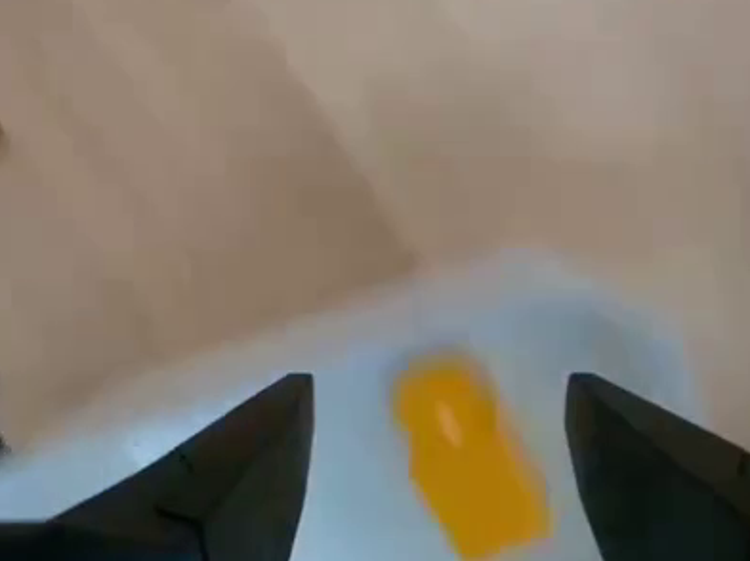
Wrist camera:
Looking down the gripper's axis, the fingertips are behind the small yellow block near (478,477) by 7.6 centimeters.
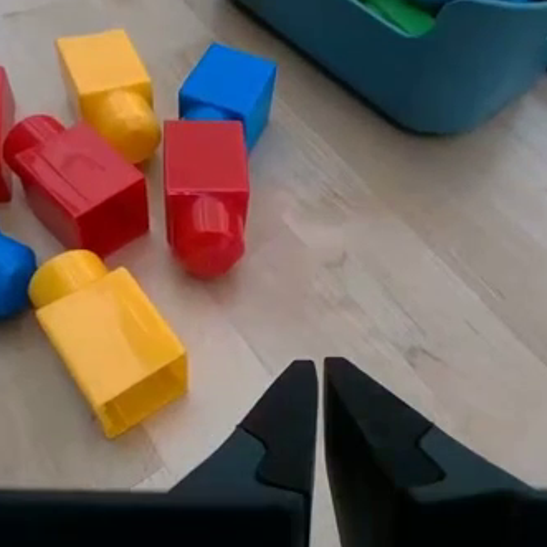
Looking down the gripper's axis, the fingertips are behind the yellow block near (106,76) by 14.1 centimeters.
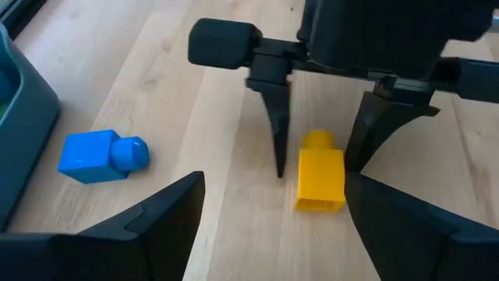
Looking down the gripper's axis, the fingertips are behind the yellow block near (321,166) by 6.2 centimeters.
